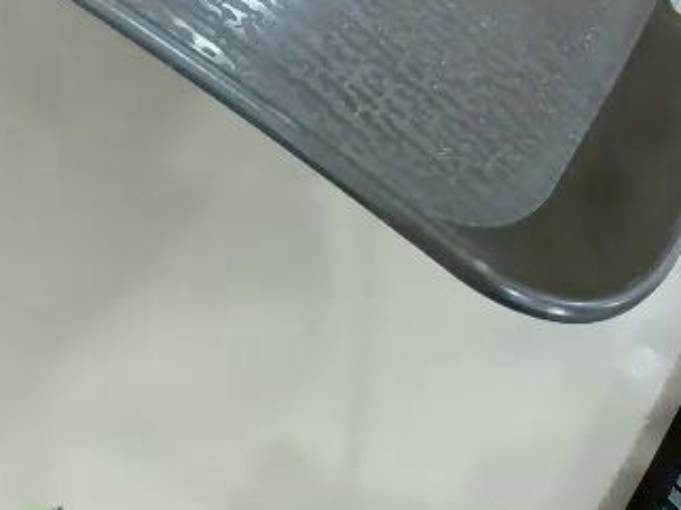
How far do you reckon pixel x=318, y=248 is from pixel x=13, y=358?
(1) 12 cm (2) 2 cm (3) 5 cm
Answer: 1
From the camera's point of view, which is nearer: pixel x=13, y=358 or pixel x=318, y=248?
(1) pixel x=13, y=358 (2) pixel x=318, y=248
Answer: 1
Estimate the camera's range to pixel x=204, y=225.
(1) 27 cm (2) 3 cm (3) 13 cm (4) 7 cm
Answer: 1
